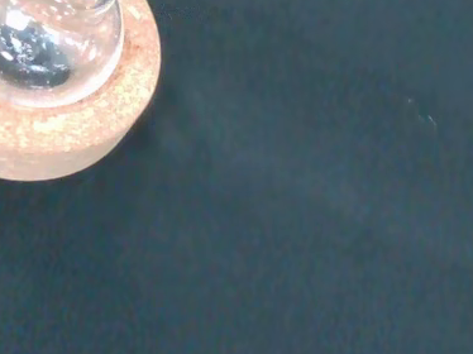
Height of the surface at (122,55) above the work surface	1.2 inches
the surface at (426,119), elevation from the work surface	0.0 inches
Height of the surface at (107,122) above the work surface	1.2 inches
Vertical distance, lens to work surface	10.1 inches
